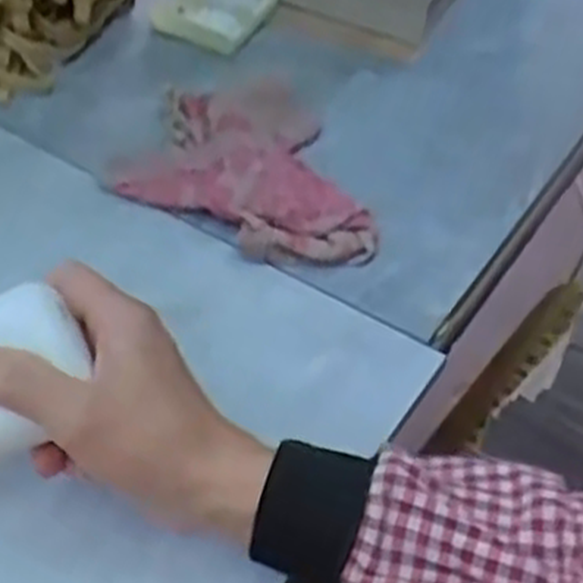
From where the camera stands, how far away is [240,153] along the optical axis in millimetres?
575

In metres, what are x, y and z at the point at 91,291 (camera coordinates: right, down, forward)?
(-0.088, 0.000, 0.425)

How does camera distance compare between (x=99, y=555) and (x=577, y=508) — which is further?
(x=99, y=555)

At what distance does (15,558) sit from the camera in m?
0.449

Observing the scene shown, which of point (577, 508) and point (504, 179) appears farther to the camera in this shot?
point (504, 179)

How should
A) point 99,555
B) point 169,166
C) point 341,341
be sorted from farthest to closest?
point 169,166 > point 341,341 > point 99,555

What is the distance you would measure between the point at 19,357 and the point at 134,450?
59 mm

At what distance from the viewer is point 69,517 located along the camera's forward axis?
1.508ft

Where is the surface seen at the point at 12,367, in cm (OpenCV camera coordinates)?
(-11.0, 3.0, 38.1)

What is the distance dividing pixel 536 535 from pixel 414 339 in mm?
165

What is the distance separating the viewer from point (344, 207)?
56.0 centimetres

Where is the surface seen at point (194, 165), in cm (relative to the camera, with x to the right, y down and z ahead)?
(-5.8, -7.6, 58.8)

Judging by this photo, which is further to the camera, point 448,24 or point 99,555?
point 448,24

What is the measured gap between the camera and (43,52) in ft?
2.163

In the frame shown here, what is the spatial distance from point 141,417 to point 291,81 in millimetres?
324

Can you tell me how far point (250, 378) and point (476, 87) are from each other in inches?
11.23

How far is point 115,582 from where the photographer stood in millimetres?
441

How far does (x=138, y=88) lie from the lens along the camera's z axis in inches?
25.12

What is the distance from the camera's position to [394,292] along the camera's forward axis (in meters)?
0.540

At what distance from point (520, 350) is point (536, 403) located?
0.354 m

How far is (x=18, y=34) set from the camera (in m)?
0.647

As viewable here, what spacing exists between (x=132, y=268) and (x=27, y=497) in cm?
14.7

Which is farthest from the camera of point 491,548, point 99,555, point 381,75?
point 381,75
